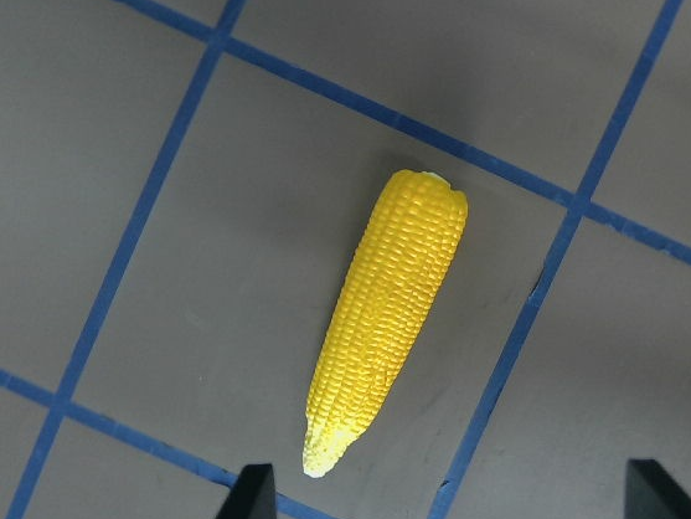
lateral/vertical alignment correction for the corn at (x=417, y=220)
Roughly is fine. Use a full sentence.

Getting the TCP in line with the corn takes 0.00 metres left and 0.07 metres up.

Along the gripper's forward direction, how far do the fingertips have left to the corn? Roughly is fine. Use a full sentence.

The approach depth from the fingertips to the corn is about 0.15 metres.

